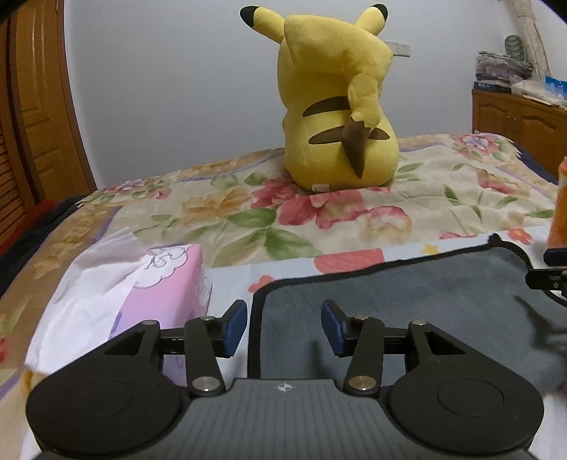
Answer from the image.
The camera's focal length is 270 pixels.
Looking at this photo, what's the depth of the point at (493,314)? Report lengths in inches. ~6.6 inches
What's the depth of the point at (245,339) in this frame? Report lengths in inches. ~8.1 inches
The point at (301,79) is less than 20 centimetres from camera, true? no
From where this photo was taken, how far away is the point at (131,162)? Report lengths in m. ~1.378 metres
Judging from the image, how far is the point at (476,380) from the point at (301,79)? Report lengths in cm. ~50.4 centimetres
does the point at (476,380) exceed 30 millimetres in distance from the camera yes
